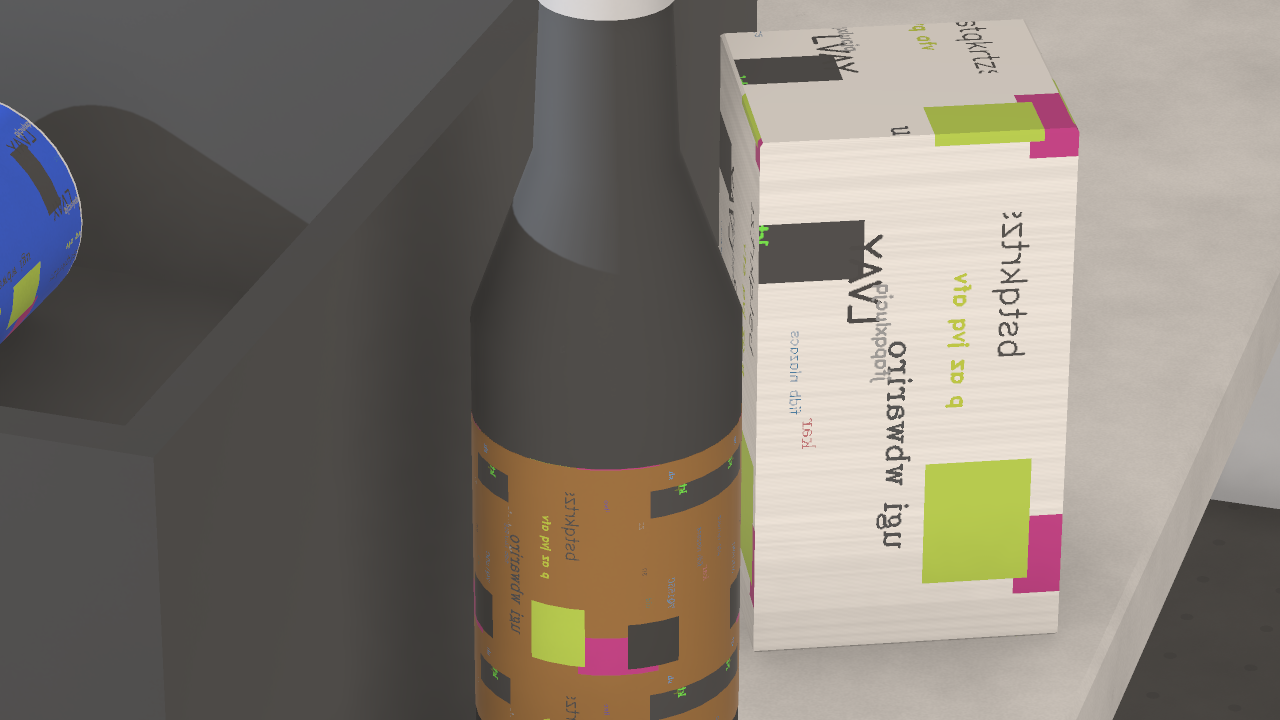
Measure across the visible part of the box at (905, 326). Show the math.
Real size ≈ 15.3 cm
Edges: (891, 25), (920, 641)
Size in pixels = sqrt((920 - 891)^2 + (641 - 25)^2) = 617 px
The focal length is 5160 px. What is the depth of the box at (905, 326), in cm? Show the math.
Depth = focal length * real size / size in pixels = 5160 * 15.3 / 617 = 128.0 cm
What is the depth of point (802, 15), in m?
1.636
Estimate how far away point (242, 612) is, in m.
1.064
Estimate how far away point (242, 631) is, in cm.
106.6
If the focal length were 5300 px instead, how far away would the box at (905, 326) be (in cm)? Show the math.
Depth = focal length * real size / size in pixels = 5300 * 15.3 / 617 = 131.4 cm
